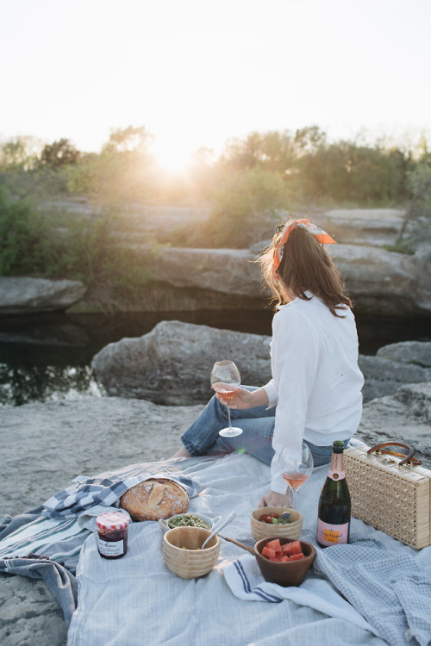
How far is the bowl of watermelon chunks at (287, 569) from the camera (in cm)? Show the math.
Edge pixels: (254, 556), (315, 556)
Real size ≈ 25.9 cm
Size in the image = 315 - 254 = 61 px
Focal length ≈ 560 px
Distance = focal length × real size / size in the image = 560 × 25.9 / 61 = 237.8 cm
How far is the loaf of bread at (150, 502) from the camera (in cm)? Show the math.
Edge pixels: (120, 500), (189, 498)
Real size ≈ 37.1 cm
Size in the image = √((189 - 120)² + (500 - 498)²) = 69 px
Distance = focal length × real size / size in the image = 560 × 37.1 / 69 = 301.1 cm
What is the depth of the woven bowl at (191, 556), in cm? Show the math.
Edge pixels: (161, 551), (219, 551)
Real size ≈ 25.5 cm
Size in the image = 219 - 161 = 58 px
Distance = focal length × real size / size in the image = 560 × 25.5 / 58 = 246.2 cm
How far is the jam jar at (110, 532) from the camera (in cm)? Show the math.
Edge pixels: (113, 511), (113, 558)
Real size ≈ 22.1 cm
Size in the image = 558 - 511 = 47 px
Distance = focal length × real size / size in the image = 560 × 22.1 / 47 = 263.3 cm
